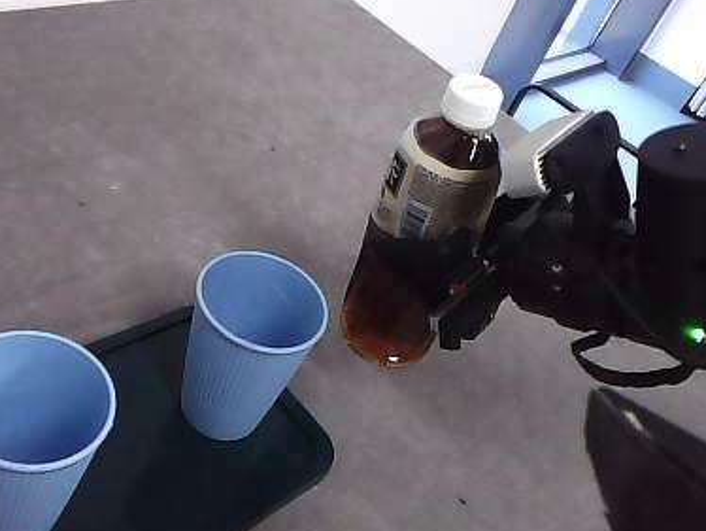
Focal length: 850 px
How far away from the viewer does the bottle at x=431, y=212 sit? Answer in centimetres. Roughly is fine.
53

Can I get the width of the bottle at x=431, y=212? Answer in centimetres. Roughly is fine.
7

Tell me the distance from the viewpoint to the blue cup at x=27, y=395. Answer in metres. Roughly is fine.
0.46

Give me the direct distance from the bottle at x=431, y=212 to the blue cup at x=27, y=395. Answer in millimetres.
258

